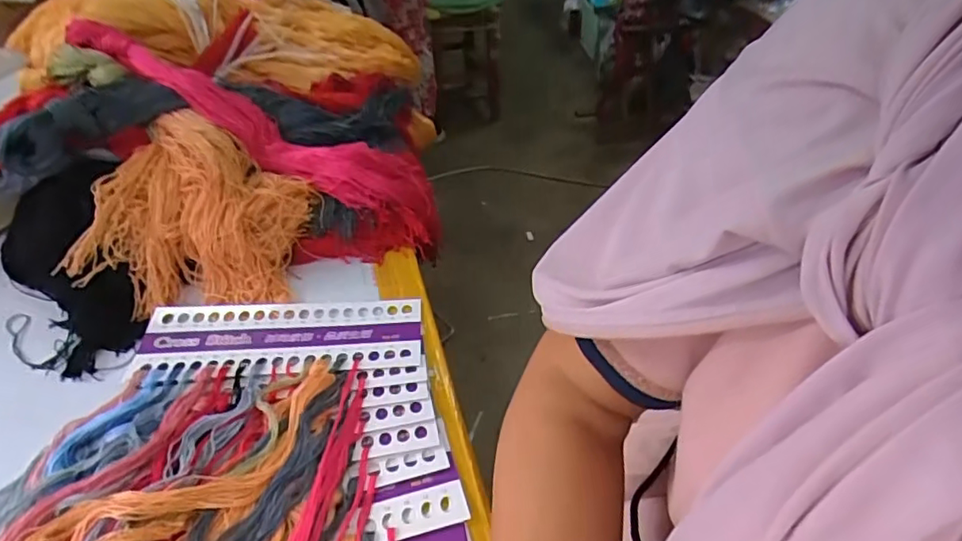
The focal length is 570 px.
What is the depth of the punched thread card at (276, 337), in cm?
50.5
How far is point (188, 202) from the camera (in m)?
0.520
